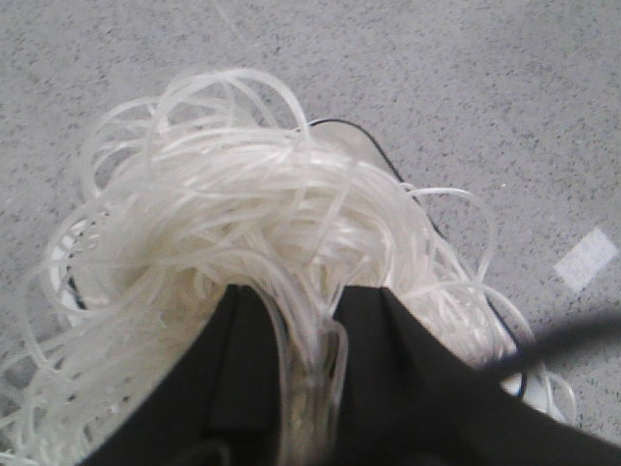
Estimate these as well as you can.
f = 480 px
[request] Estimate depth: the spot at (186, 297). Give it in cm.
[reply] 13.6 cm
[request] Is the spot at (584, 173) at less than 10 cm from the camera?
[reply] No
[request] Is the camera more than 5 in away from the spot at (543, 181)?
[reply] Yes
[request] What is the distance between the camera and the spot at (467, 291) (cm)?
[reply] 21.0 cm
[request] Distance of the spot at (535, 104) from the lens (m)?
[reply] 0.301 m
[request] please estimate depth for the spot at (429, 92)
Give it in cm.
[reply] 28.4 cm
